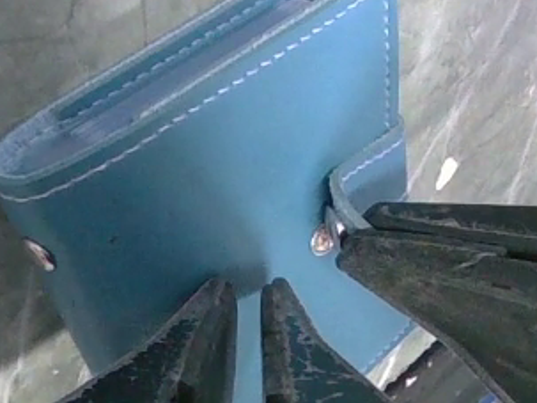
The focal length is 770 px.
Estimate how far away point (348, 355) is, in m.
0.18
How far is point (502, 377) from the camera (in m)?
0.15
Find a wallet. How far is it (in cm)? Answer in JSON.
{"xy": [195, 171], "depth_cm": 12.7}
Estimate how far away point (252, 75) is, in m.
0.13
